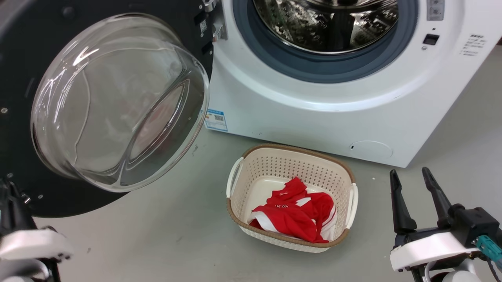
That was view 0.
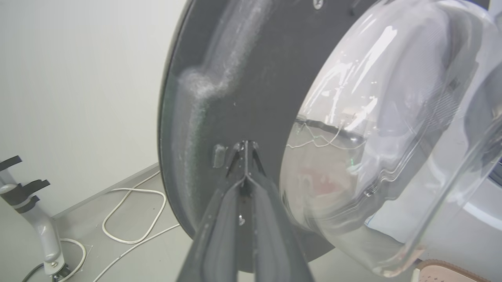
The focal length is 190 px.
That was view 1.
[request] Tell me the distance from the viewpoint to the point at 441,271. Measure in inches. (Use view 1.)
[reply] 15.6 inches
